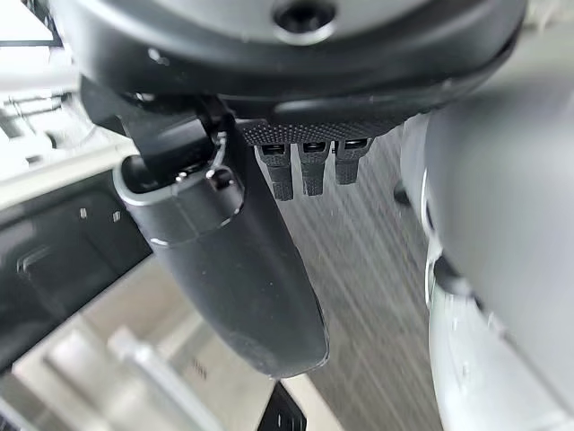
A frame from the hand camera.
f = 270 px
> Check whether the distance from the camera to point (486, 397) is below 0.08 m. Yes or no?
No.
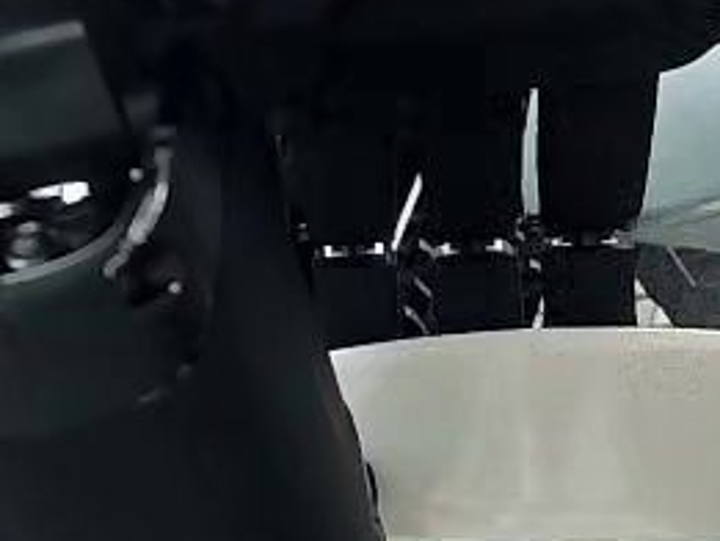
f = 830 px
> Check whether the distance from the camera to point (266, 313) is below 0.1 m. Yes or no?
Yes.
